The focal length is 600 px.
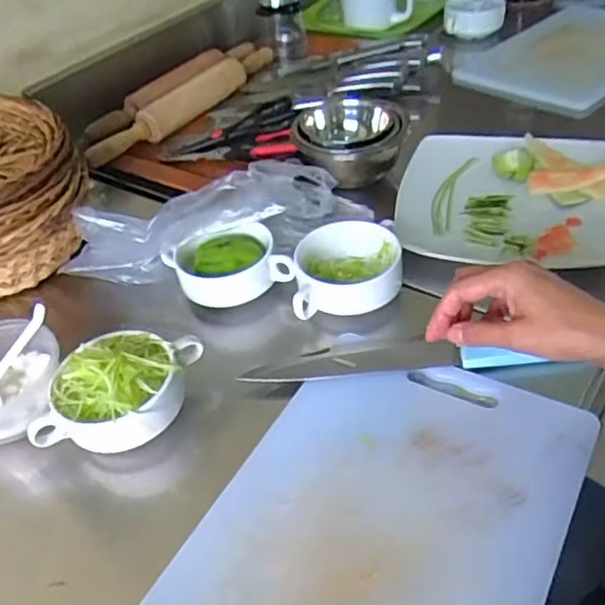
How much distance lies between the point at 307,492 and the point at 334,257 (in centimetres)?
26.8

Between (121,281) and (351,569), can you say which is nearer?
(351,569)

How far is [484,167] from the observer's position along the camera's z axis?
2.489ft

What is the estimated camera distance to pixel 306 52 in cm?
104.8

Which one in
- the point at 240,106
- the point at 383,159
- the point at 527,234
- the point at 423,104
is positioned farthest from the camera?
the point at 423,104

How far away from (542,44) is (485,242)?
2.376 ft

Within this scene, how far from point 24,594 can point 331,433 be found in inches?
9.66

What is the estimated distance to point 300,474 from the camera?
17.78 inches

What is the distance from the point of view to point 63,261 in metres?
0.674

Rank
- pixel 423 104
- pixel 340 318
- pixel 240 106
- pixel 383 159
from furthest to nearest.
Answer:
pixel 423 104 > pixel 240 106 > pixel 383 159 > pixel 340 318

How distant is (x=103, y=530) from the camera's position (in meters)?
0.457

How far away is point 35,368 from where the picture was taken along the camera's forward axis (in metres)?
0.547

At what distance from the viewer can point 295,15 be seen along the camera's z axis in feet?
3.526

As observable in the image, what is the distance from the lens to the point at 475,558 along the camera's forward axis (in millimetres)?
391

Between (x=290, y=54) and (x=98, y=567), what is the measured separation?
868 millimetres

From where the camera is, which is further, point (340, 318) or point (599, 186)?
point (599, 186)

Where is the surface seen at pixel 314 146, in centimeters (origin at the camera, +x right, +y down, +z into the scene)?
(1.4, -18.0, 70.1)

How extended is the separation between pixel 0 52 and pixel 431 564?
2.692 ft

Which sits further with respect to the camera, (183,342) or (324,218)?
(324,218)

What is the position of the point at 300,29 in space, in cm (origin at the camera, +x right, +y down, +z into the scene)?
(-0.3, -48.4, 108.5)

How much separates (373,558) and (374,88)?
733 millimetres

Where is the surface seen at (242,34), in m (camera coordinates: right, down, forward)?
(-0.103, -0.464, 1.061)

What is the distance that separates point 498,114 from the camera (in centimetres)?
109.7
